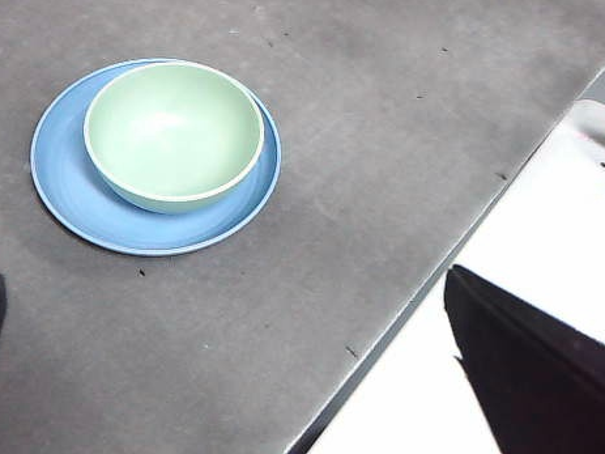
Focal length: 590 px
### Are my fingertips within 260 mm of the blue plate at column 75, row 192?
No.

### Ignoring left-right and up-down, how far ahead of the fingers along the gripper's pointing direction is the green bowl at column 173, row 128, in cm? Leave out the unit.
38.4

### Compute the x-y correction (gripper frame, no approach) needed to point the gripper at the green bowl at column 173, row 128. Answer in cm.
4.9 left, 10.0 down

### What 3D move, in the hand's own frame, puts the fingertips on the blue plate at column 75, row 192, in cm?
12.2 left, 13.2 down, 32.1 forward

